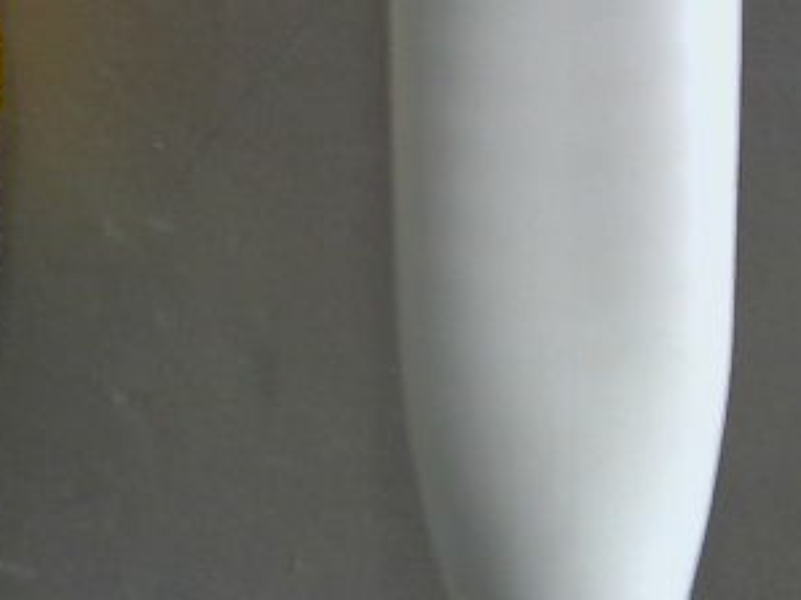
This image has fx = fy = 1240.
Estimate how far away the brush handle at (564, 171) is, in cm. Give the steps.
True span ~ 3.2 cm
Endpoints: (392, 171), (738, 171)
Apparent span = 738 - 392 = 346 px
Depth = focal length * true span / apparent span = 1240 * 3.2 / 346 = 11.5 cm
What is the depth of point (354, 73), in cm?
26.6
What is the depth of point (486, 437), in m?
0.108
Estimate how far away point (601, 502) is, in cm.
10.7
